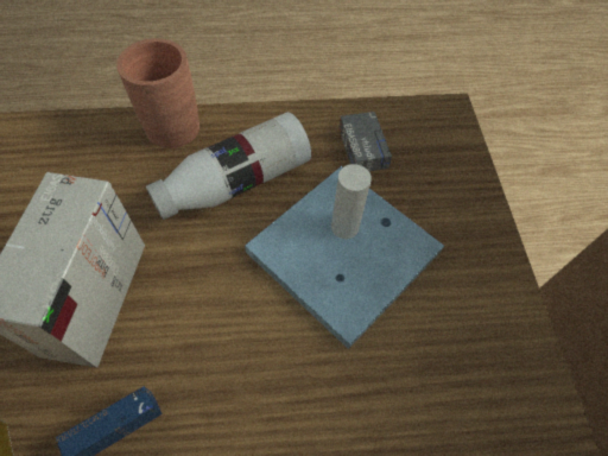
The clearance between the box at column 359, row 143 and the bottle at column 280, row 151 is 4 centimeters.
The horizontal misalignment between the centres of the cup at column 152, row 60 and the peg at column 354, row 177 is 19 centimeters.
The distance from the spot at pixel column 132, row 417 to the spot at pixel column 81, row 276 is 9 centimeters.
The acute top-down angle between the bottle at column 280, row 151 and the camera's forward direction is 55 degrees.
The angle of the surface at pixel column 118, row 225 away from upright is 0 degrees.
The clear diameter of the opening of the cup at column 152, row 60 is 5 centimeters.
